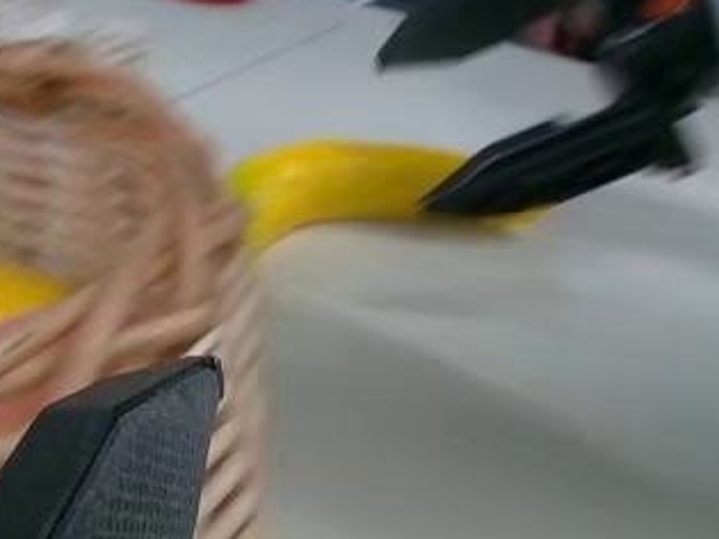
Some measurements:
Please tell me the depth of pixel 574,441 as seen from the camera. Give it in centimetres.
28.1
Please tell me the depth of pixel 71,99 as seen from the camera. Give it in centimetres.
21.9
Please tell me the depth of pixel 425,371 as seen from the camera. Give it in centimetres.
30.7
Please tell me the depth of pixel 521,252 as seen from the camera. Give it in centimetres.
38.9
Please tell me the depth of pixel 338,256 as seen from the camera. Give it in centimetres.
36.9
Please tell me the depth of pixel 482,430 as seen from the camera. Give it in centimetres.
28.2
